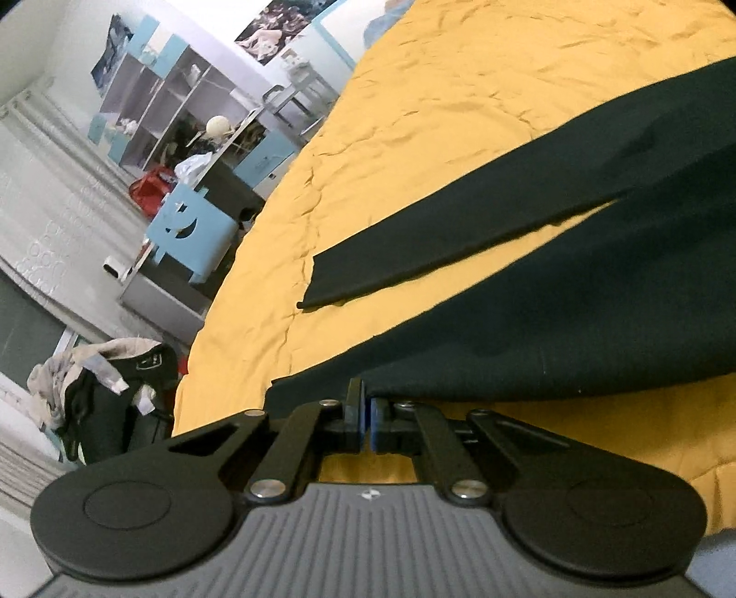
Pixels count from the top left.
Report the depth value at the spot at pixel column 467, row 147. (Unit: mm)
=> It's about 395 mm away.
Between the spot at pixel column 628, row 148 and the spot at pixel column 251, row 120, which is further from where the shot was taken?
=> The spot at pixel column 251, row 120 lies farther out.
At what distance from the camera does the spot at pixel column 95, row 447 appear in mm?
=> The spot at pixel column 95, row 447 sits about 1098 mm away.
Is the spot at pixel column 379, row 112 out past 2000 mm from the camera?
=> no
